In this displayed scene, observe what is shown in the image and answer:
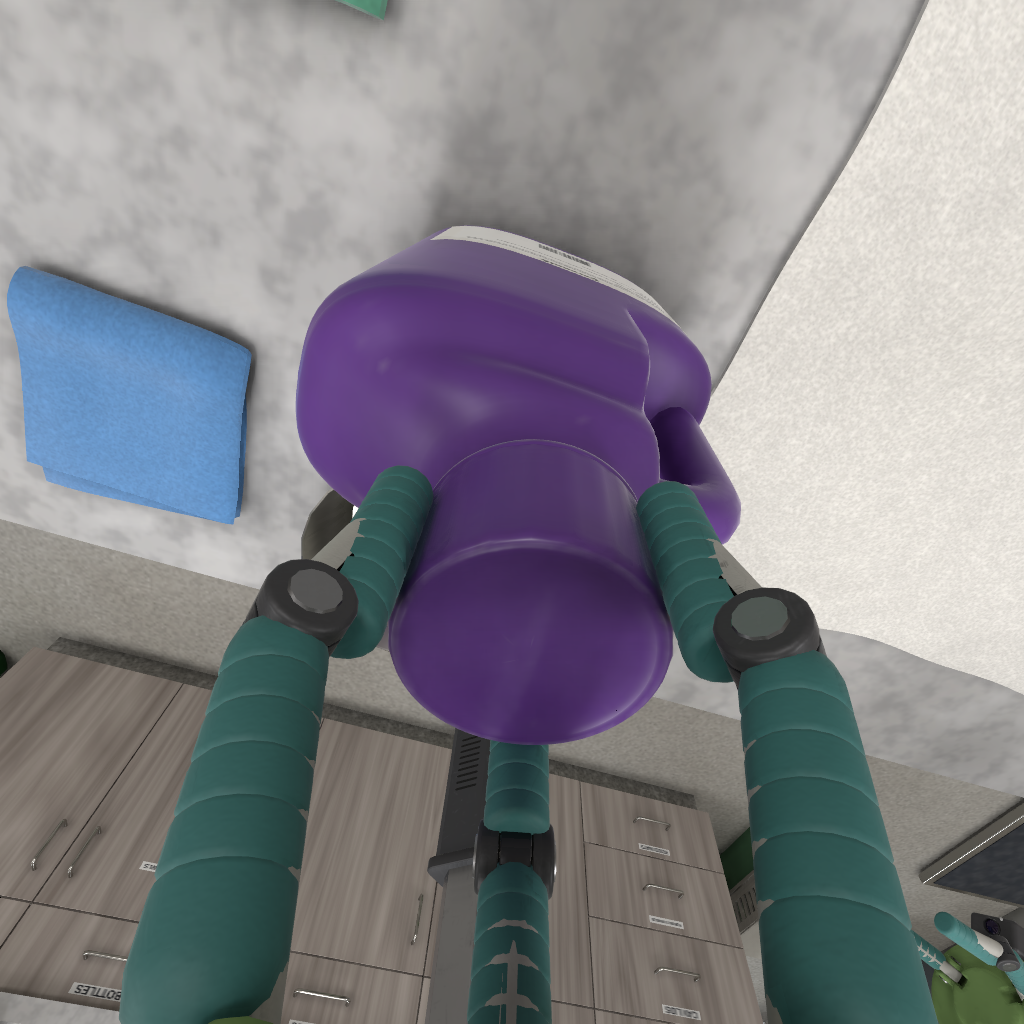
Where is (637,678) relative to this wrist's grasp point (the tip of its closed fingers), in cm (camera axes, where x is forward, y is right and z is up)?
(-1.7, 2.1, -1.6)

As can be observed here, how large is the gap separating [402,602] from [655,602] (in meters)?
0.047

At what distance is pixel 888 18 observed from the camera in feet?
0.927

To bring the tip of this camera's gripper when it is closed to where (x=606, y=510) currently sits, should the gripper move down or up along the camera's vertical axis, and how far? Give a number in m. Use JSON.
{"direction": "up", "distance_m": 0.017}

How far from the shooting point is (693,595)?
0.303 ft

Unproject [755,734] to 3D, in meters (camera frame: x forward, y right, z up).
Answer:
(0.071, 0.031, -0.028)

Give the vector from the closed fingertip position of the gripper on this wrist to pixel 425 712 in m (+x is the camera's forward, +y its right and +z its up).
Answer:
(1.822, -0.306, -0.683)

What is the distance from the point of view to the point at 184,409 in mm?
388

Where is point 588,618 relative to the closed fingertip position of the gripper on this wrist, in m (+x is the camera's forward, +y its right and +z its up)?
(-0.025, 0.010, -0.003)

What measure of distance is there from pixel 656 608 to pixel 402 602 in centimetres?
4.7

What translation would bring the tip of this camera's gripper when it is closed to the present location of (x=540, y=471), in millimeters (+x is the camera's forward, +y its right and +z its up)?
(-13, 2, 25)

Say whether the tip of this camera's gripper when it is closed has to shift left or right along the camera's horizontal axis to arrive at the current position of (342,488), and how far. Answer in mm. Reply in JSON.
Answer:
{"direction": "left", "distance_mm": 59}

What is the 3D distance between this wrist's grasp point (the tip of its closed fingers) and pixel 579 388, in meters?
0.057

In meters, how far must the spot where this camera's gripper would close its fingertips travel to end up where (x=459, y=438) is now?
0.042

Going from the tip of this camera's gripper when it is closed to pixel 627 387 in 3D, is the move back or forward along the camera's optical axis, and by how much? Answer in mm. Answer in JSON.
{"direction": "forward", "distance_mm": 31}

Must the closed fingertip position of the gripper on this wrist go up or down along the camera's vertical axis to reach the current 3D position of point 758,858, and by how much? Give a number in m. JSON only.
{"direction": "down", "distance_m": 0.021}

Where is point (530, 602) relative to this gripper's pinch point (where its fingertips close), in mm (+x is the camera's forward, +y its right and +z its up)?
(-26, -1, 0)

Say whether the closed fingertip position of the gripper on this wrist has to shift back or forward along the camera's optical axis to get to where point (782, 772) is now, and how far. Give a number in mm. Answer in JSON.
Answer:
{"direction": "back", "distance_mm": 65}

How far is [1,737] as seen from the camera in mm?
1485

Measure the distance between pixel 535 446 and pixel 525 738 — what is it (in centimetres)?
6.5
